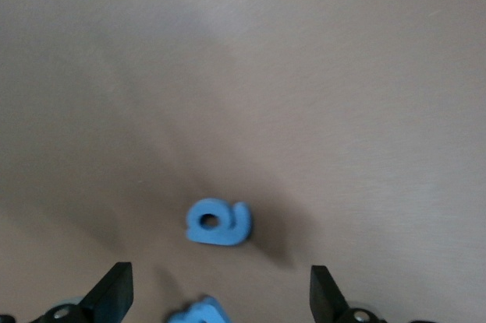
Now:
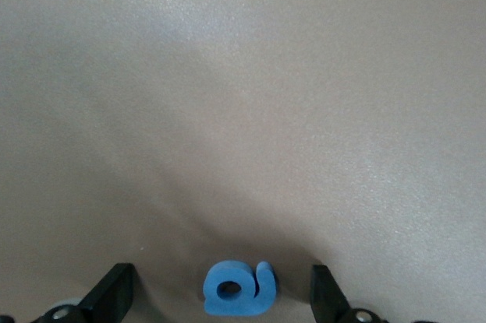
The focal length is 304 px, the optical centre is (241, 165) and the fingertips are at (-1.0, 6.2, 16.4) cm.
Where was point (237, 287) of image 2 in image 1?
[216, 219]
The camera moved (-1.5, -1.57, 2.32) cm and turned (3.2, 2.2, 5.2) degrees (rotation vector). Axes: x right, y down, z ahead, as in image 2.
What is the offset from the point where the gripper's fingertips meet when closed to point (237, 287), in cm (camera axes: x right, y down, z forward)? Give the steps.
Same point in image 1: (216, 219)
Lens distortion: small
Without the rotation = (216, 219) rotated by (-3.2, -2.2, -5.2) degrees = (210, 240)
Parallax in y = 240 - 287 = -47 px
Pixels from centre = 240 - 165 = 75 px
Depth = (focal length · move down - pixels from centre · move ahead) / parallax = (304 · (-1.57) - 75 · 2.32) / (-47) = (-477.28 - 174) / (-47) = -651.28 / (-47) = 13.9 cm
Right of the camera = (x - centre x) · depth / focal length = (237 - 241) · 13.9 / 304 = -0.2 cm
Down from the camera = (y - centre y) · depth / focal length = (287 - 165) · 13.9 / 304 = 5.6 cm
From the fingertips = (right, down, depth) - fingertips = (-0.2, 5.6, 13.9) - (-1.0, 6.2, 16.4) = (0.8, -0.6, -2.5) cm
Between the fingers? yes
